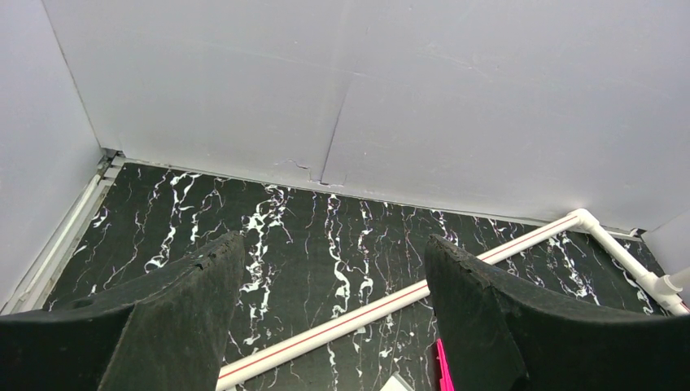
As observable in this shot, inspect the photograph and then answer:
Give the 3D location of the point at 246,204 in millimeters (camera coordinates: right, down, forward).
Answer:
(-160, 9, 615)

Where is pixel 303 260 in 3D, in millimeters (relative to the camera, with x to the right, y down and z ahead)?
(-56, 99, 570)

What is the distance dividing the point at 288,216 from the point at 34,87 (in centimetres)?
39.1

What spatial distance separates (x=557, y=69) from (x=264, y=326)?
1.874ft

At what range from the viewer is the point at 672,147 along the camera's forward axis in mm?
639

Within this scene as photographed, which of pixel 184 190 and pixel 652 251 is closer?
pixel 184 190

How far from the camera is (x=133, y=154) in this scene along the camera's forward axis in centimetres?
62.8

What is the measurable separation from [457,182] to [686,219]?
542 millimetres

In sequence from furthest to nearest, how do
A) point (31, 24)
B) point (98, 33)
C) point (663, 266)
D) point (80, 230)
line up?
point (663, 266)
point (80, 230)
point (98, 33)
point (31, 24)

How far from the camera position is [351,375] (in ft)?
1.55

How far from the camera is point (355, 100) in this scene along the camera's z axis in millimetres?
555

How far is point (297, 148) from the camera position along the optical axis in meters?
0.62

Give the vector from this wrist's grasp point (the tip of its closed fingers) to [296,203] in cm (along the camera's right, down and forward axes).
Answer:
(-7.4, -1.0, 49.1)

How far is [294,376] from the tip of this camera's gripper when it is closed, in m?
0.38

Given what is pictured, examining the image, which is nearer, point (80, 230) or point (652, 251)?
point (80, 230)

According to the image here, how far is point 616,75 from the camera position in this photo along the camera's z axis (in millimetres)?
532

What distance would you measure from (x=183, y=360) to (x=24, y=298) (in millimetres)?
523

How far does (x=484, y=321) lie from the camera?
0.09 metres

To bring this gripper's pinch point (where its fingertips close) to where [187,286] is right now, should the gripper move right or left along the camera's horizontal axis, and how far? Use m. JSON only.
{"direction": "left", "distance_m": 0.038}

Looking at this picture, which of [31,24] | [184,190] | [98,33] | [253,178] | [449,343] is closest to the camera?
[449,343]

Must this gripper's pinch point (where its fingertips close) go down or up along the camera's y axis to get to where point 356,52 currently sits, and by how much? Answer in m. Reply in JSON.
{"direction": "up", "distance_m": 0.226}

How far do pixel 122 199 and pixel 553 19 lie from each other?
0.69 m

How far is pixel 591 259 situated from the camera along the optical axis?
2.343 feet

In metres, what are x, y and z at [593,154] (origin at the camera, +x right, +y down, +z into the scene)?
(0.475, -0.083, 0.647)

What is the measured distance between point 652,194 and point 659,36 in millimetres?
389

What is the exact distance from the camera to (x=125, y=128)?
0.59 metres
